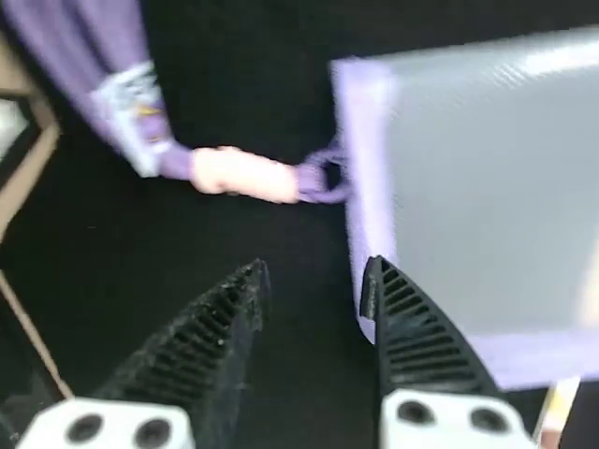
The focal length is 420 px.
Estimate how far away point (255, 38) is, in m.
0.155
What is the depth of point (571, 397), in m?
0.195
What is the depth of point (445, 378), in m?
0.087
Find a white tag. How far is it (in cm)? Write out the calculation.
Position in the image: (127, 98)
Edge pixels: (113, 134), (164, 113)
Apparent size = √((164 − 113)² + (134 − 113)²) = 55 px
Actual size ≈ 2.1 cm
Distance = focal length × actual size ÷ apparent size = 420 × 2.1 ÷ 55 = 16.0 cm
